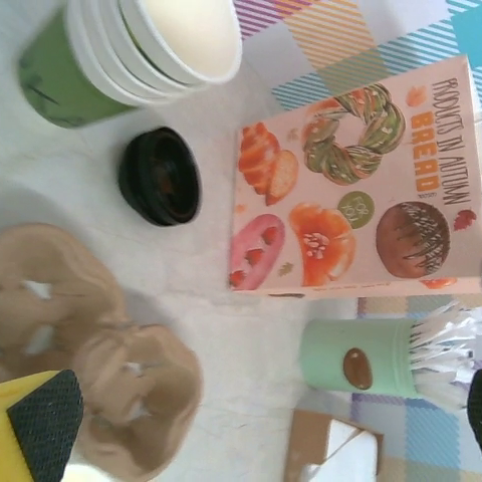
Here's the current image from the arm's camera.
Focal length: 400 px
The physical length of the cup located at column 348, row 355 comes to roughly 15cm.
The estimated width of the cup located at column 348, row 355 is 10cm.
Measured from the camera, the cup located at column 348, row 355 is 54cm away.
